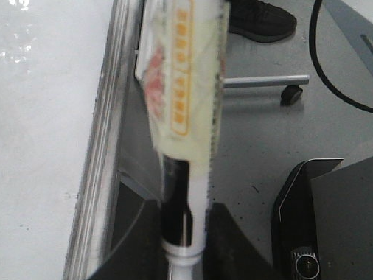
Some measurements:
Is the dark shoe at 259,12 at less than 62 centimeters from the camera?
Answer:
Nope.
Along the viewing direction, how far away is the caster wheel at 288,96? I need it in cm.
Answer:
110.3 centimeters.
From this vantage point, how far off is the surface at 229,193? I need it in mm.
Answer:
1040 millimeters.
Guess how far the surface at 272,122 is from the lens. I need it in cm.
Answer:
109.6 centimeters.
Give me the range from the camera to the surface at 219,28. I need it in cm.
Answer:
8.2 centimeters.
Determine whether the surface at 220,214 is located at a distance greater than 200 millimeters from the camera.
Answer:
Nope.
